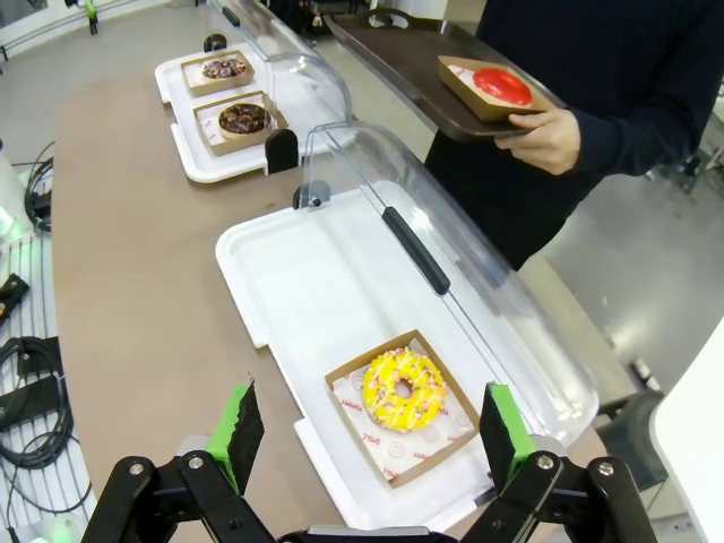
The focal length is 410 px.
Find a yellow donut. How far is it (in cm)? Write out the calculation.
Pixel: (398, 413)
Edge pixels: (363, 389), (444, 389)
Size in the image = 444 - 363 = 81 px
True size ≈ 9.1 cm
Distance = focal length × true size / size in the image = 410 × 9.1 / 81 = 46.1 cm
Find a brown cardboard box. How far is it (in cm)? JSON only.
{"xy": [396, 480], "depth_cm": 39.7}
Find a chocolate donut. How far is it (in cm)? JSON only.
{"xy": [242, 119], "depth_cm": 66.6}
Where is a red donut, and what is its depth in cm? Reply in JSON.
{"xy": [499, 84], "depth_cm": 40.8}
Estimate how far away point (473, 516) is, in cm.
38.3
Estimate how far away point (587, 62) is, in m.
0.444
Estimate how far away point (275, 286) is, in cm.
52.0
